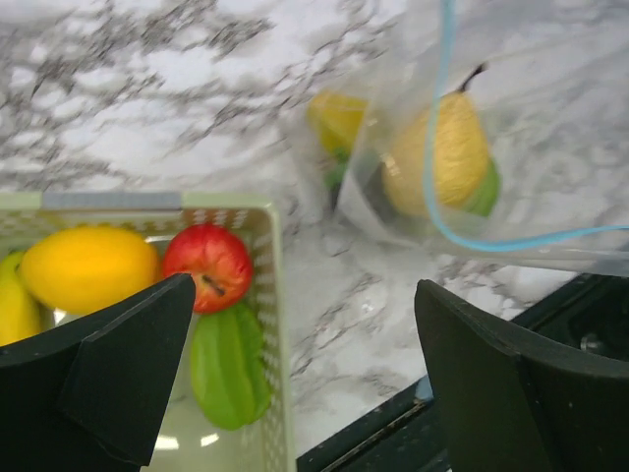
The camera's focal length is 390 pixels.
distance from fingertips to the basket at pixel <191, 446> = 0.236 m
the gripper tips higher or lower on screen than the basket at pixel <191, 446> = higher
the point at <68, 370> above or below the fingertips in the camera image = below
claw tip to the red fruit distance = 0.135 m
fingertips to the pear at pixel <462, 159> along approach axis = 0.113 m
